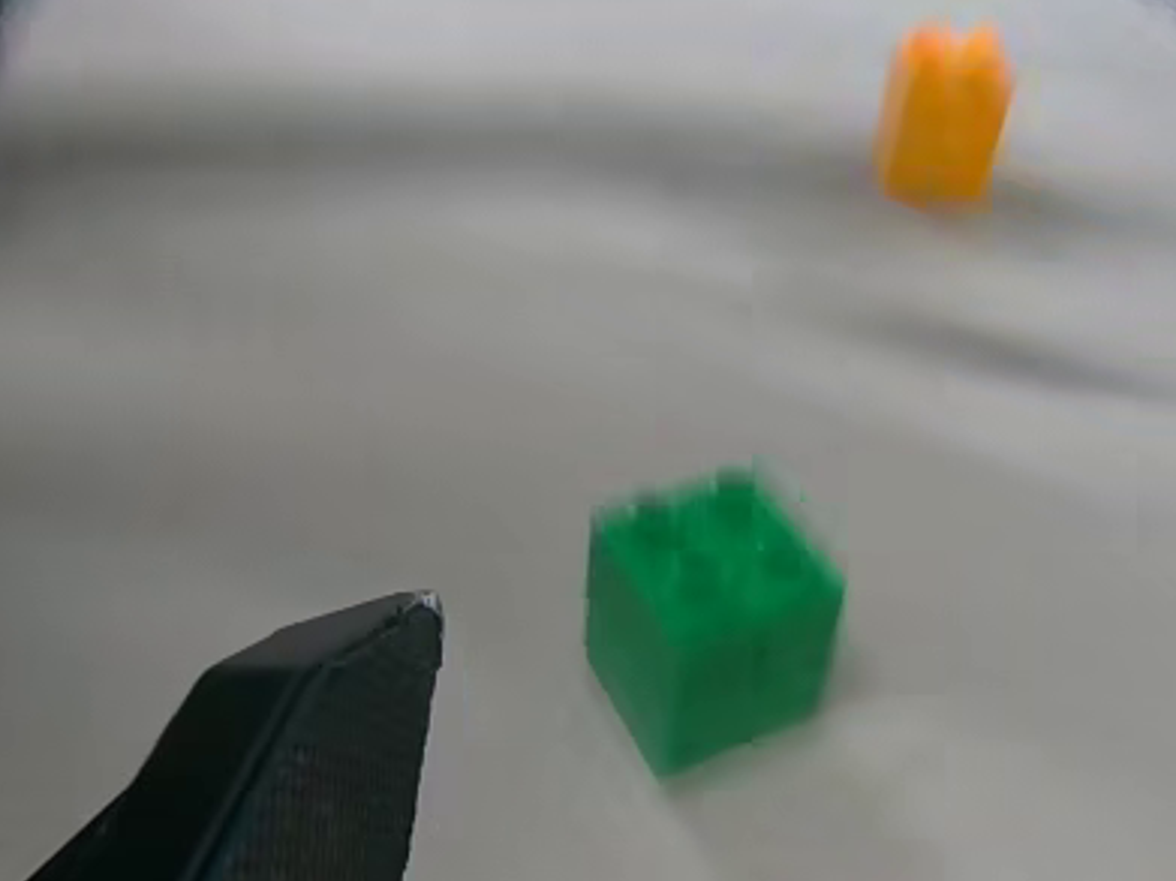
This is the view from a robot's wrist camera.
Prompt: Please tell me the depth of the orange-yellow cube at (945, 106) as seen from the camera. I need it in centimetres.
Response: It's 32.7 cm away.

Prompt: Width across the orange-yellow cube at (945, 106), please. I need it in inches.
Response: Somewhere near 1.4 in.

